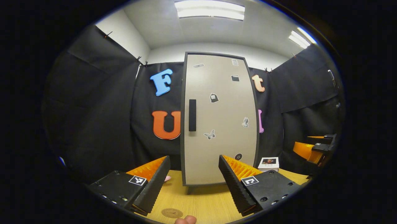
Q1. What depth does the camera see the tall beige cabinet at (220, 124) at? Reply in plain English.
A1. Maybe 43.2 cm.

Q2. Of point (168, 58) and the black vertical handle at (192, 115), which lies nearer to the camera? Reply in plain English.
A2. The black vertical handle at (192, 115) is closer.

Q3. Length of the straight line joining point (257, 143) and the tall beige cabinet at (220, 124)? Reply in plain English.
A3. I get 24.1 cm.

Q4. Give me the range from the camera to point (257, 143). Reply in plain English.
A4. Point (257, 143) sits about 42.2 cm away.

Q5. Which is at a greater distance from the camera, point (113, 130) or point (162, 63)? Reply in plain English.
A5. My answer is point (162, 63).

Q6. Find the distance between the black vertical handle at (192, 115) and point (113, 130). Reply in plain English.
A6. Looks like 71.5 cm.

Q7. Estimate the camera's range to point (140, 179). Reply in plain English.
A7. The depth is 6.4 cm.

